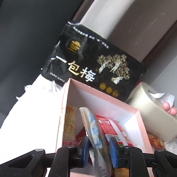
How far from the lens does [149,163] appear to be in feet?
0.272

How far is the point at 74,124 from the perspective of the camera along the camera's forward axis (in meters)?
0.268

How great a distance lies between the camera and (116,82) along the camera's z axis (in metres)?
0.375

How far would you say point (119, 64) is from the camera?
359 mm

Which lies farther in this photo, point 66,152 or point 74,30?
point 74,30

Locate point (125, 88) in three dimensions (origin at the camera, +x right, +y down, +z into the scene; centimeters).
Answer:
(9.7, 0.0, 38.3)

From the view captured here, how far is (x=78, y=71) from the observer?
0.360 meters

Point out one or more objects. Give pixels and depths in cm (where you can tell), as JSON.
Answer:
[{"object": "white cloth", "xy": [6, 124], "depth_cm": 21.4}, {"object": "yellow packet", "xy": [69, 126], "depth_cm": 25.0}, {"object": "red packet", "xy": [112, 128], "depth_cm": 31.9}, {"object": "pink box", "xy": [135, 124], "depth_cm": 33.9}, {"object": "blue snack packet", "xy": [96, 132]}]

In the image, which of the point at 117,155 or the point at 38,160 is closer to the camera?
the point at 38,160

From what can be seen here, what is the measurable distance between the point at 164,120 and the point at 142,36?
0.522 metres

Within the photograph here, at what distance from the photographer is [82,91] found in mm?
316

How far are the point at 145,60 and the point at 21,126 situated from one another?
1153 millimetres

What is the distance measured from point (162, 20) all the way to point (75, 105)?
2.255 ft

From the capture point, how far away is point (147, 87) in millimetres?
439

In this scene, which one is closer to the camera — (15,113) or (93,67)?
(15,113)

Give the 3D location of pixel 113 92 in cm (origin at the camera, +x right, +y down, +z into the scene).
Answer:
(6.6, 1.0, 37.8)

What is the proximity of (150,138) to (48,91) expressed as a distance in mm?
317

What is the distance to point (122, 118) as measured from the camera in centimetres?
36.0
